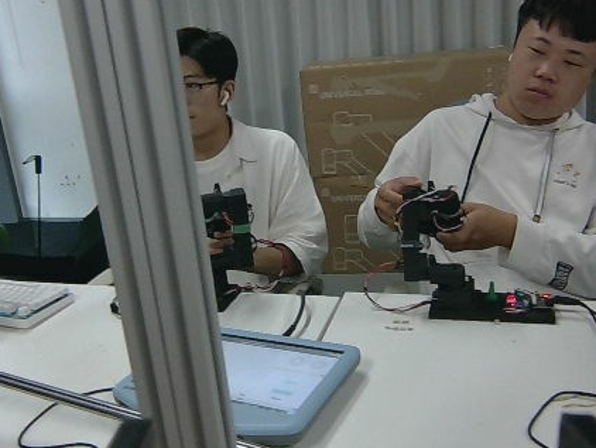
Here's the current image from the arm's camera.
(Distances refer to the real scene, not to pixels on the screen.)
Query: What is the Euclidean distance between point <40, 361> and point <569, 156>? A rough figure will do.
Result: approximately 1.1 m
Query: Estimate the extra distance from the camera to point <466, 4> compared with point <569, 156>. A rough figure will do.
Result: approximately 1.7 m
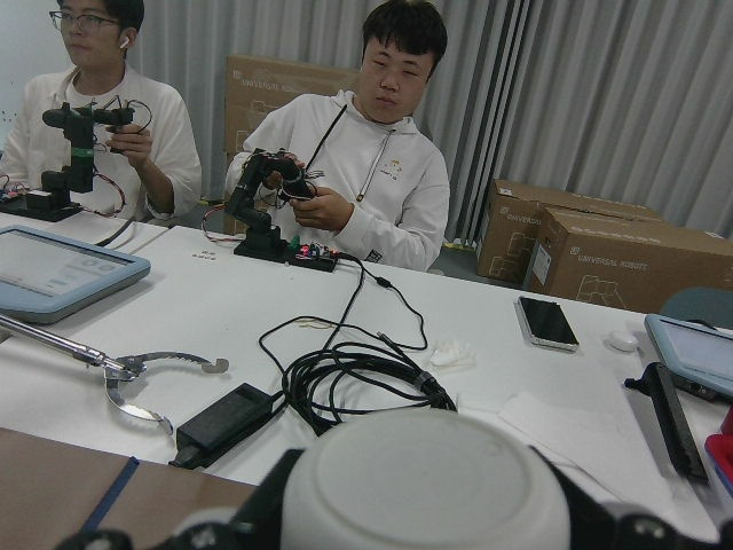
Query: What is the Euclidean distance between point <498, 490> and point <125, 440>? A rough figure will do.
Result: approximately 0.6 m
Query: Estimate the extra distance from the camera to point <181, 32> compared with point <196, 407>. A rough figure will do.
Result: approximately 2.4 m
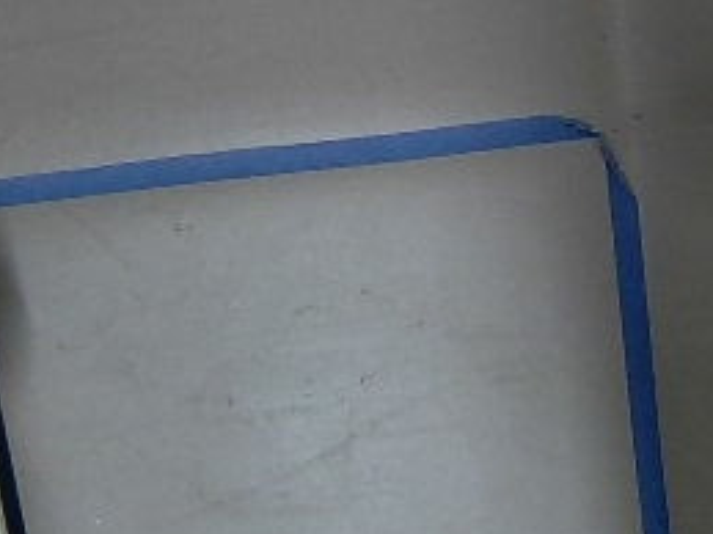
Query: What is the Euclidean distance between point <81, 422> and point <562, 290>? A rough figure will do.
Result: approximately 0.2 m
